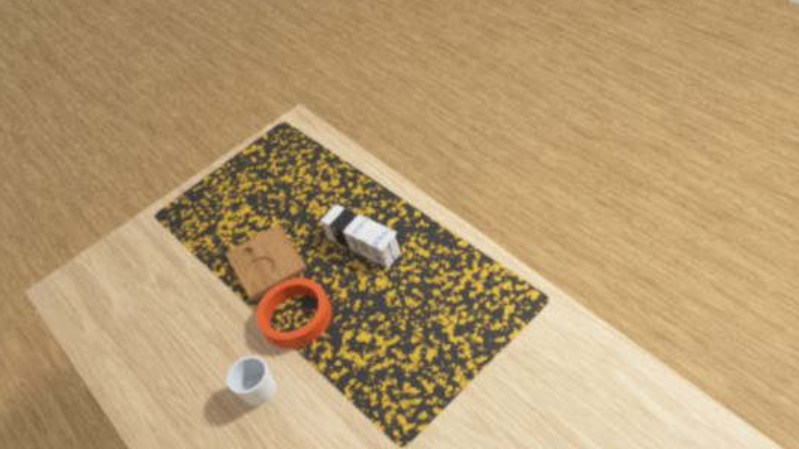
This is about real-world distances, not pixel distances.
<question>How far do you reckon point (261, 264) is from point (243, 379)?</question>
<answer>approx. 19.1 cm</answer>
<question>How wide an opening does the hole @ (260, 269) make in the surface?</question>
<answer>approx. 4.4 cm</answer>
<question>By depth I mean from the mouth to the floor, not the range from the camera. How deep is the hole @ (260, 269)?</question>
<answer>approx. 0.4 cm</answer>
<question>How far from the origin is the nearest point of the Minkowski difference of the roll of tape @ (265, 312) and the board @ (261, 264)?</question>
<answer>approx. 1.8 cm</answer>
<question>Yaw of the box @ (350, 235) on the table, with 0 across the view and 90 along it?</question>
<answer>approx. 37°</answer>
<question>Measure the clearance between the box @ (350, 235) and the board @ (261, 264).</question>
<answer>approx. 4.9 cm</answer>
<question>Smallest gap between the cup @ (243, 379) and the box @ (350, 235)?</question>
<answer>approx. 20.8 cm</answer>
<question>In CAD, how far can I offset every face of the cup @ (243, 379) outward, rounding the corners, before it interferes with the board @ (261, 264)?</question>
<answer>approx. 12.1 cm</answer>
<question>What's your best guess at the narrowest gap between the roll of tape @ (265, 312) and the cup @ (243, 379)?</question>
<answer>approx. 4.0 cm</answer>
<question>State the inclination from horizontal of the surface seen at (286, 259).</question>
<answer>approx. 0°</answer>
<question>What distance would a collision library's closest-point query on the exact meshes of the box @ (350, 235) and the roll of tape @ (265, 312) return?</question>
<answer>approx. 7.9 cm</answer>
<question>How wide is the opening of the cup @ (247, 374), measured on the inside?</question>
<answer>approx. 4.5 cm</answer>
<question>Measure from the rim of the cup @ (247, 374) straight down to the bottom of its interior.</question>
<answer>approx. 3.5 cm</answer>
